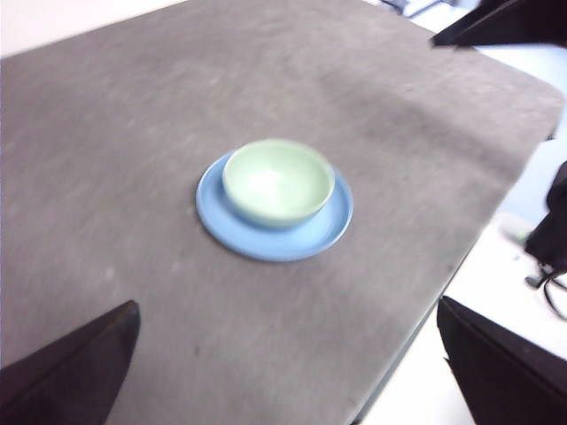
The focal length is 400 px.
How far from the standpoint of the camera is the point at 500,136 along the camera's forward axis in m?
0.718

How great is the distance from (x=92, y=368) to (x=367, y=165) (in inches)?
22.30

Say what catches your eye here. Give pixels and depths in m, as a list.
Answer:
- plate (267, 243): 0.493 m

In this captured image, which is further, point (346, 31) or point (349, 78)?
point (346, 31)

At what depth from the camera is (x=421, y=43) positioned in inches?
36.41

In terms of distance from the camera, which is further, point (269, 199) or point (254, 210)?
point (269, 199)

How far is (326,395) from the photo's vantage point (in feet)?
1.286

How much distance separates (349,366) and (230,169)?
0.886 feet

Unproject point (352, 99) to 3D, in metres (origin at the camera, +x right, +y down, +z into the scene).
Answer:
(0.114, -0.209, 0.740)

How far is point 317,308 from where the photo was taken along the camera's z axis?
1.484 ft

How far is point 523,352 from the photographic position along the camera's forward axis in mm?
86

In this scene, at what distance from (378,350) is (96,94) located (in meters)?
0.576

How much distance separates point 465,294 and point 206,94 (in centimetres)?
51.2

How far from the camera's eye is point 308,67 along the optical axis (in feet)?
2.608

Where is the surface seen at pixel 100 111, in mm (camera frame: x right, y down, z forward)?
(-295, -159, 629)

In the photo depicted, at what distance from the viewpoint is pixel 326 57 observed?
831mm

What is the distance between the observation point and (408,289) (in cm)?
48.5

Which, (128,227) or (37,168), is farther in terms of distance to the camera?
(37,168)
